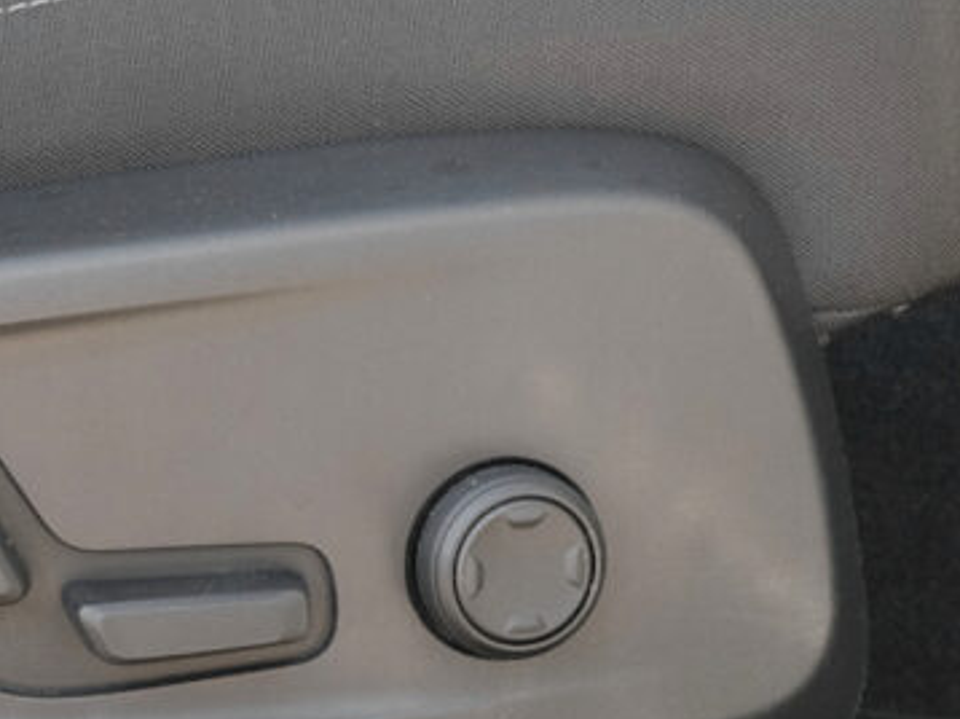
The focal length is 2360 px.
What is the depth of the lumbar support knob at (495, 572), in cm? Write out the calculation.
Edges: (507, 462), (507, 658)
Actual size ≈ 4.7 cm
Size in pixels = 658 - 462 = 196 px
Distance from the camera = focal length · actual size / size in pixels = 2360 · 4.7 / 196 = 56.6 cm
